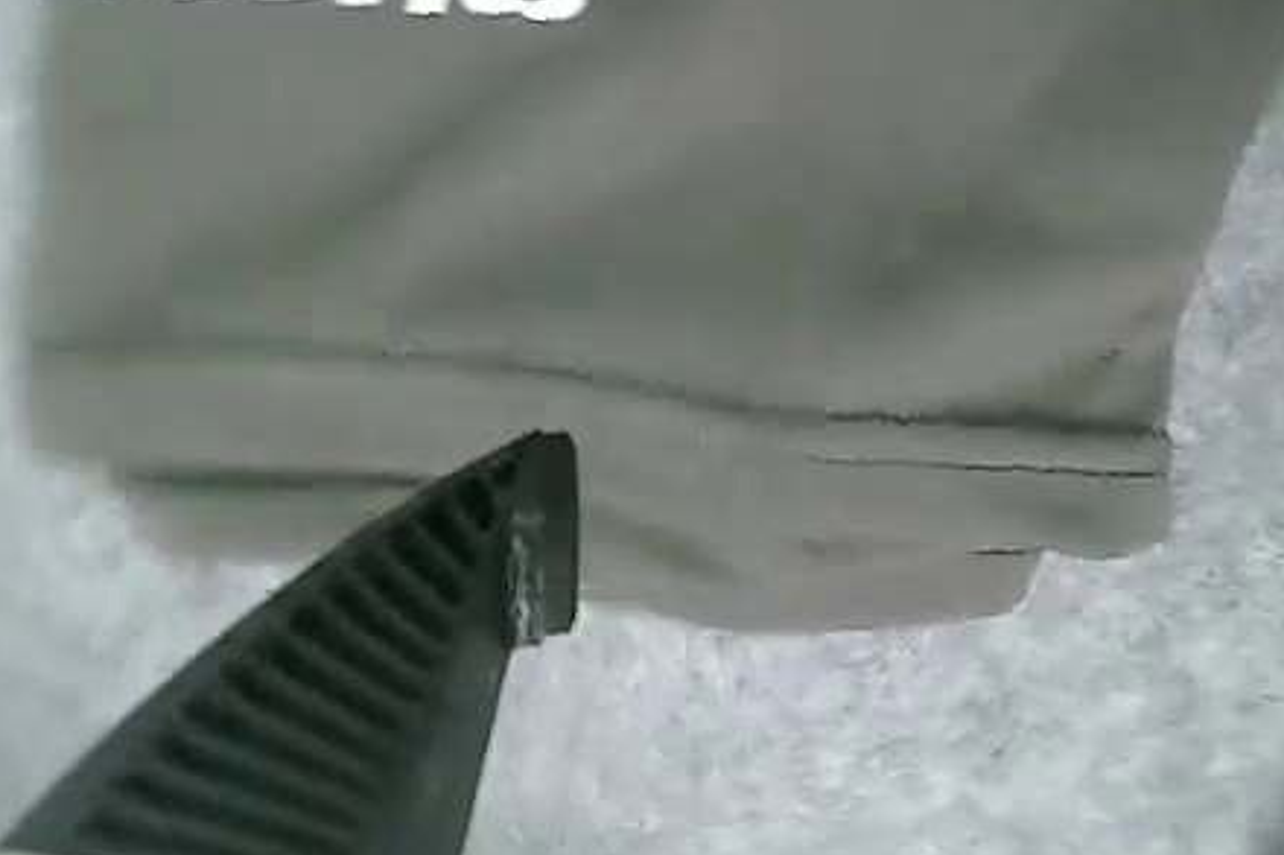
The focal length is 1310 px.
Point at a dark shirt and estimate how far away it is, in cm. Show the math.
Pixel: (672, 115)
Edges: (36, 96), (1270, 96)
Span in pixels = 1270 - 36 = 1234 px
True span: about 17.8 cm
Distance from the camera = focal length * true span / span in pixels = 1310 * 17.8 / 1234 = 18.9 cm
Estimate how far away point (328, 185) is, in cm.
19.5
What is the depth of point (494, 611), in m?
0.114
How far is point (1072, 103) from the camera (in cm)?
18.5
